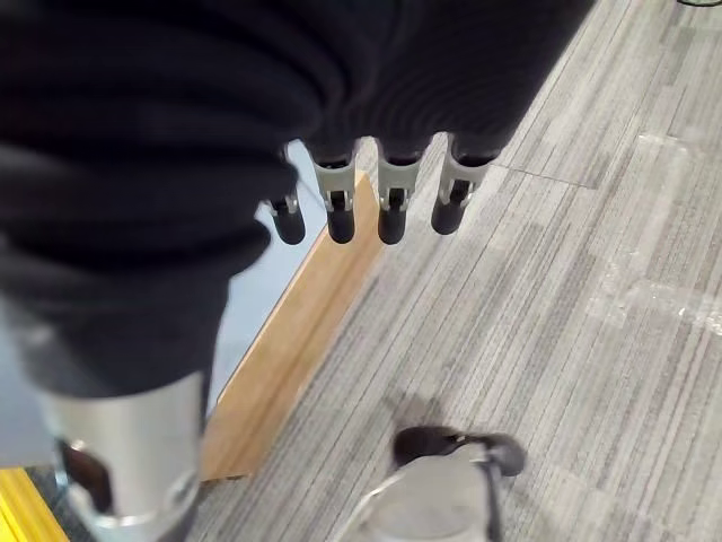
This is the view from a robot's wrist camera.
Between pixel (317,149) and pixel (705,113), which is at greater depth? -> Pixel (705,113).
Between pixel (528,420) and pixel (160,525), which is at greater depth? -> Pixel (528,420).
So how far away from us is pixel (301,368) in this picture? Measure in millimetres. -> 589mm.
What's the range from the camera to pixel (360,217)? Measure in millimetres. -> 573mm.
